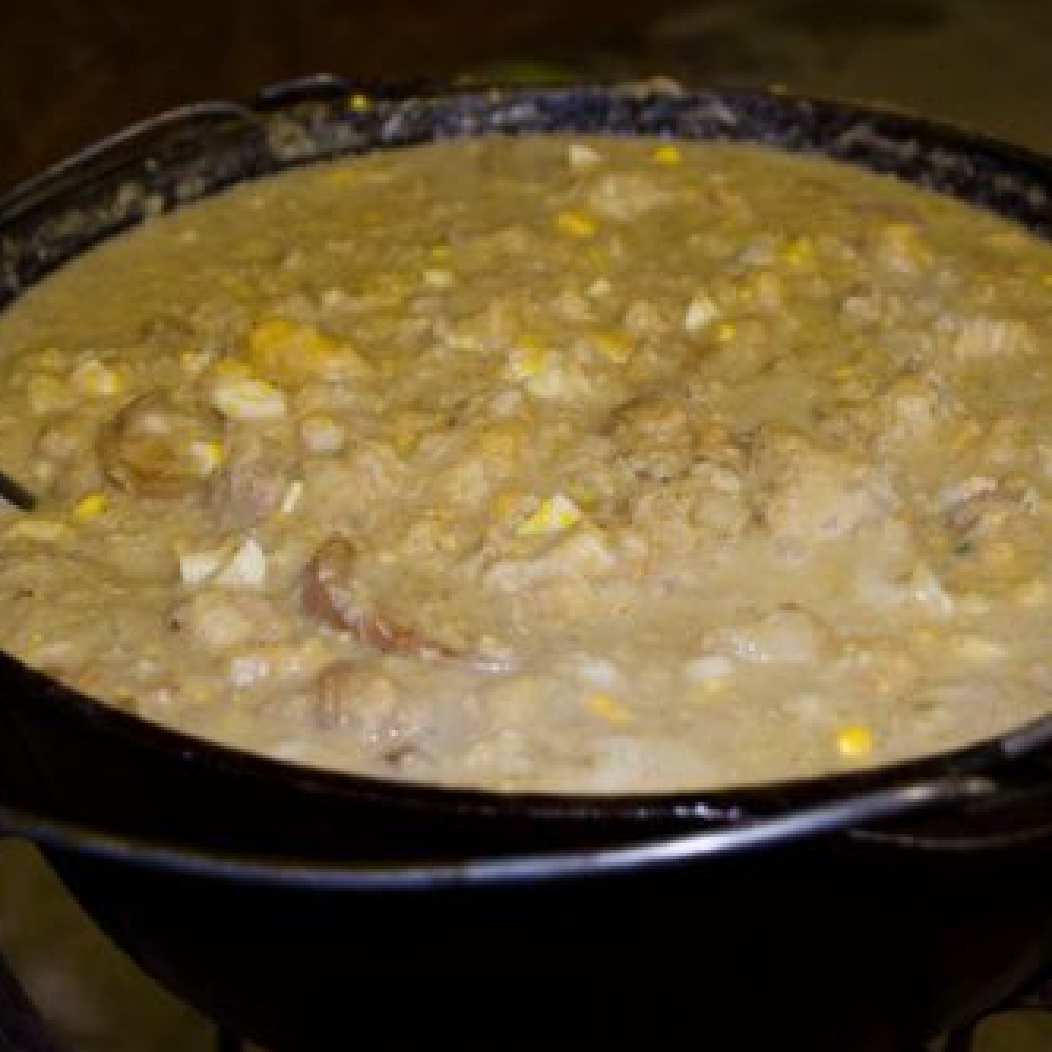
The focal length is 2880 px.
Determine whether the meat chunk at <162, 447> is narrower than 2 centimetres.
Answer: Nope.
How far does the camera sit from the meat chunk at <162, 447> (cm)?
Answer: 80.0 centimetres.
What depth would a depth sensor at the camera report for the metal pot handle at <317, 873> (cm)?
Answer: 63.5 centimetres.
